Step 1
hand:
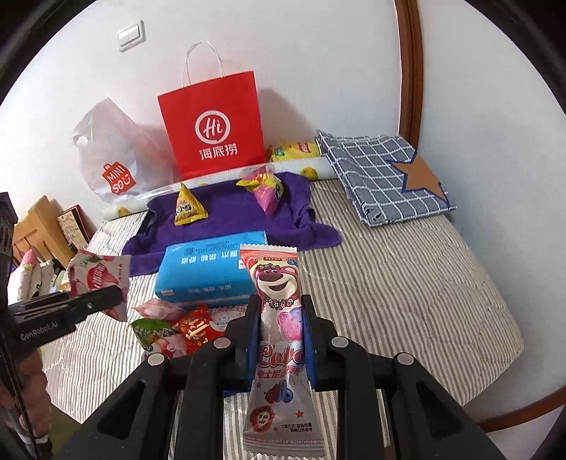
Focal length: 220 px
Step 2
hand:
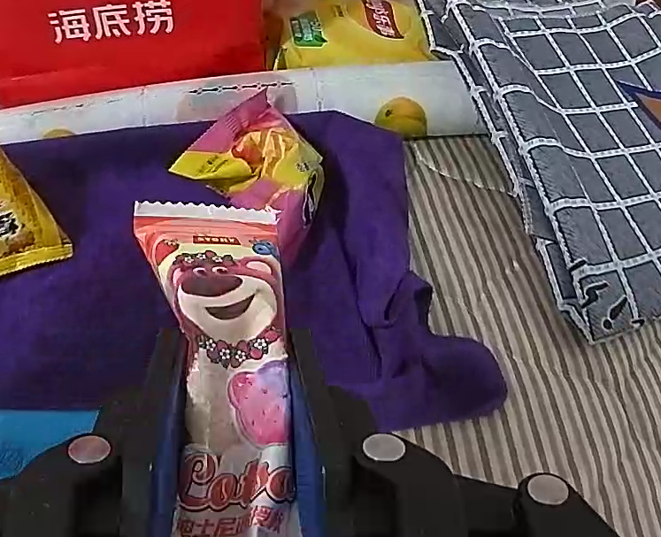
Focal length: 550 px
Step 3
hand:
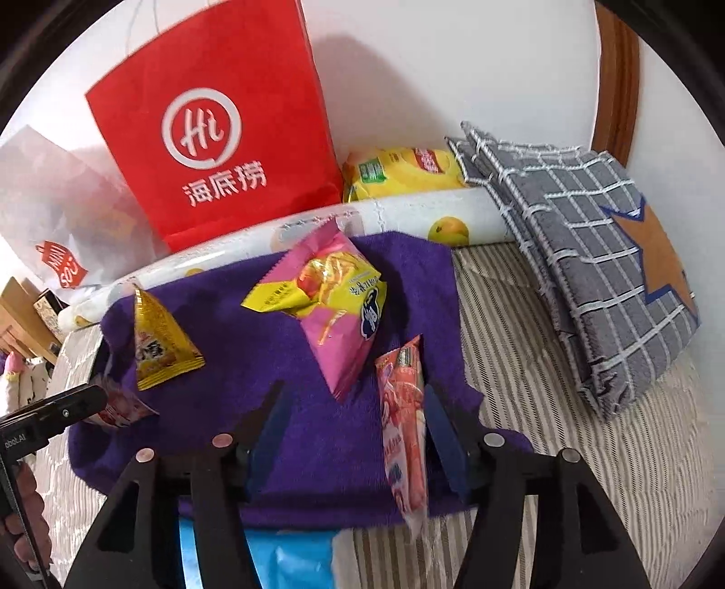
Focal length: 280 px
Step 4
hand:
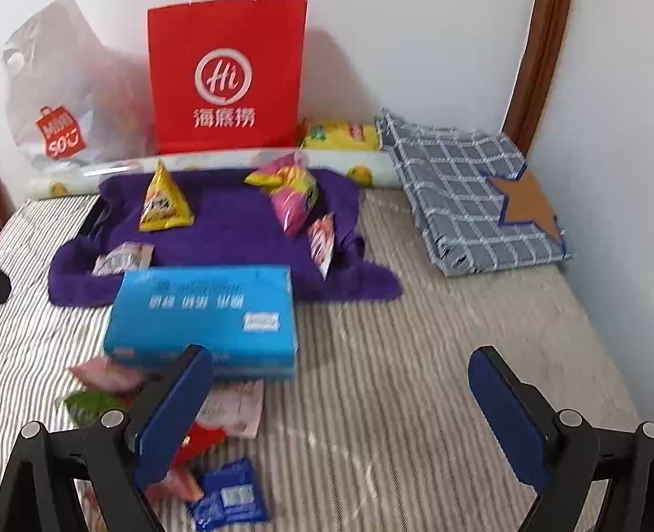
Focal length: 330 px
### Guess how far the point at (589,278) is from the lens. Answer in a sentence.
Its depth is about 0.452 meters.

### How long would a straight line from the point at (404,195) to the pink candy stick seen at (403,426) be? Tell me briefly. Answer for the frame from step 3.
0.209 meters

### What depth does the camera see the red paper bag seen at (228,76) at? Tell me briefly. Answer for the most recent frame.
Estimated at 0.400 meters.

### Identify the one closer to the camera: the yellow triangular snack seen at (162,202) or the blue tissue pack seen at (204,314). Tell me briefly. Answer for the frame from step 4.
Should be the blue tissue pack.

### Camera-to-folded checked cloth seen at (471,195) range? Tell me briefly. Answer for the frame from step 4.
0.454 meters or so.

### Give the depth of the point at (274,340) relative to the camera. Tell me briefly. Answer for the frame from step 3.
About 0.217 meters from the camera.

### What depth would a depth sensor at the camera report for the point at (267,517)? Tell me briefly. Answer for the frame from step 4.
Somewhere near 0.178 meters.

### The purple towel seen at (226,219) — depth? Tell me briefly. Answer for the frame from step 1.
About 0.421 meters from the camera.

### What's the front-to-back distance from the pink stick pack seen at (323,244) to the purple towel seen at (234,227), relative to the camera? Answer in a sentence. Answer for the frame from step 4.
The purple towel seen at (234,227) is farther by 0.086 meters.

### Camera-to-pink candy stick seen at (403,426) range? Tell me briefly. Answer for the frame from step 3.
Roughly 0.123 meters from the viewpoint.

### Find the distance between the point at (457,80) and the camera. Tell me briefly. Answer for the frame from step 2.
Close to 0.390 meters.

